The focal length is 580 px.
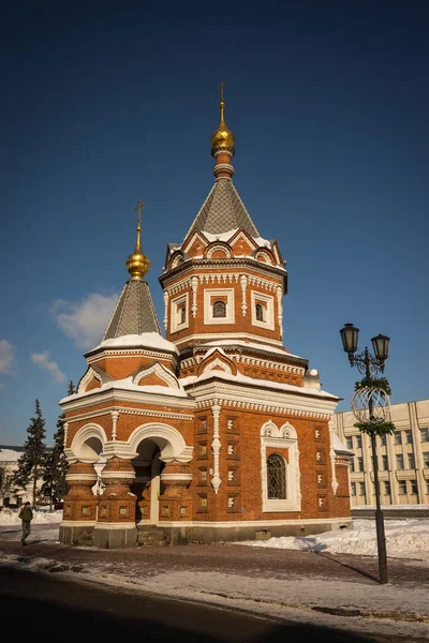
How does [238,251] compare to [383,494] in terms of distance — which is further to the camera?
[383,494]

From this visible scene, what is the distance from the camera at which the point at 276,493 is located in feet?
70.3

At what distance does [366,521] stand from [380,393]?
18.0m

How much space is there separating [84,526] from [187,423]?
4.79 meters

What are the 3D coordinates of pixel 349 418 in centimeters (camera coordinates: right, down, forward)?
(1343, 968, 5772)

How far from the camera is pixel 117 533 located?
1717cm

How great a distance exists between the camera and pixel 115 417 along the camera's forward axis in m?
18.2

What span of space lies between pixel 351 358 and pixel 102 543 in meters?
10.1

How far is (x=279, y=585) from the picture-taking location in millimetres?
9727

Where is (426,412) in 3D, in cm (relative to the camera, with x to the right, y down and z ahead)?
(1880, 804, 5134)

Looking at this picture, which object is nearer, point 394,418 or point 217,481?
point 217,481

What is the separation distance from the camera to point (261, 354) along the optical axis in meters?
22.9

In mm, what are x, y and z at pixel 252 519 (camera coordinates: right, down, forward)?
(1318, 6851, 20031)

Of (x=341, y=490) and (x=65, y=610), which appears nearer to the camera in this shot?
(x=65, y=610)

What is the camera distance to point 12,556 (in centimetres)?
1438

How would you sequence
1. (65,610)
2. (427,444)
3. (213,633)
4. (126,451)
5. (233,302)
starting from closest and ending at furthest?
(213,633)
(65,610)
(126,451)
(233,302)
(427,444)

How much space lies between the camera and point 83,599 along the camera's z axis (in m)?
8.80

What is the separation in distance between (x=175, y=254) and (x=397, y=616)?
65.6 ft

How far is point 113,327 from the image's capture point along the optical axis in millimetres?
22453

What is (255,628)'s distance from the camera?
6883mm

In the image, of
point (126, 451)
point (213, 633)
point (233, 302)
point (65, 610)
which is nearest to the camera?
point (213, 633)

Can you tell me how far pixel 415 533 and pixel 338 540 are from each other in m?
2.19

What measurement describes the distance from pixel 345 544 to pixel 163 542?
6044mm
